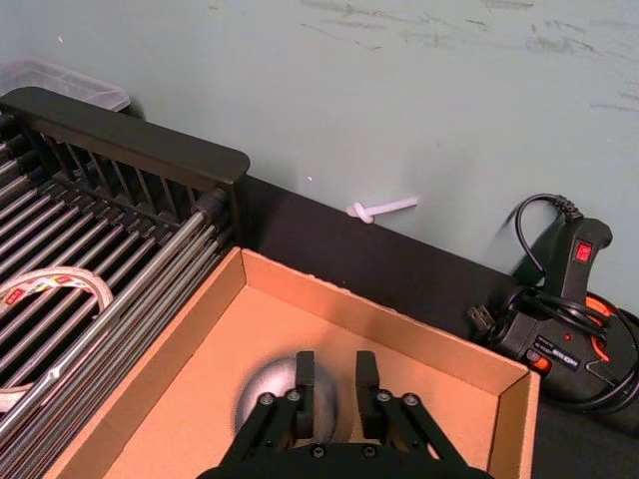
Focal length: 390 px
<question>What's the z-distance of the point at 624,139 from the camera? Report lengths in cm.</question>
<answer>about 22.4 cm</answer>
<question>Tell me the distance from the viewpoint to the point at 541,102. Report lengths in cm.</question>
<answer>about 23.1 cm</answer>
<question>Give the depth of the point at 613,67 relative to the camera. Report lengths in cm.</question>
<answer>about 20.5 cm</answer>
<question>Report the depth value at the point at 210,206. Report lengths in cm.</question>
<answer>about 24.1 cm</answer>
